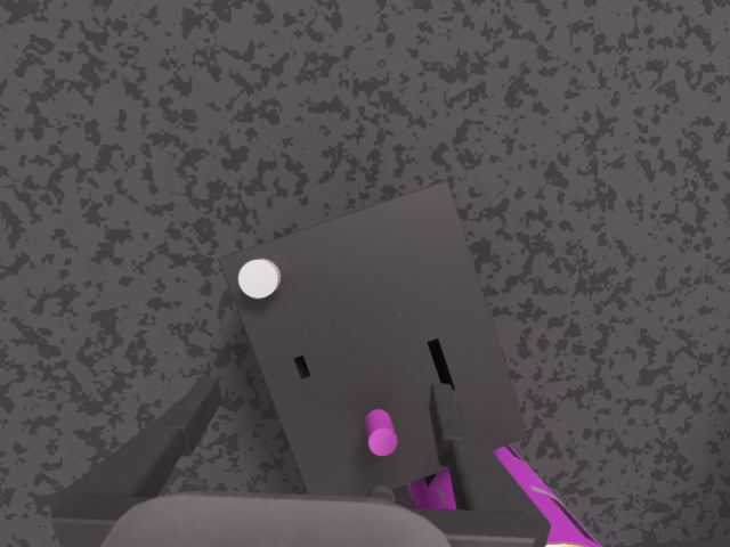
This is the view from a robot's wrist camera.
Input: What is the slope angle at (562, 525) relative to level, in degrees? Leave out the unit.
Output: 90
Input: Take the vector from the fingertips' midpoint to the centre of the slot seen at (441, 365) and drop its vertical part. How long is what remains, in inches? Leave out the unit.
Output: 2
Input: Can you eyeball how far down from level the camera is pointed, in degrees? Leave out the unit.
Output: 84
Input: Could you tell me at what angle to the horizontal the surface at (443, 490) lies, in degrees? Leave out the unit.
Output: 90
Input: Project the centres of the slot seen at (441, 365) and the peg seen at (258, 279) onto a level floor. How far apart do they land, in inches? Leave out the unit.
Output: 3
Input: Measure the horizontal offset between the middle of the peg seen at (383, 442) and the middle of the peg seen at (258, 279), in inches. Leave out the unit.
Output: 3
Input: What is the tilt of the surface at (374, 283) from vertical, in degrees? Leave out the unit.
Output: 90
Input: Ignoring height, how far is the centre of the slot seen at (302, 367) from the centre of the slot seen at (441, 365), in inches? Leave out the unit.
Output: 2
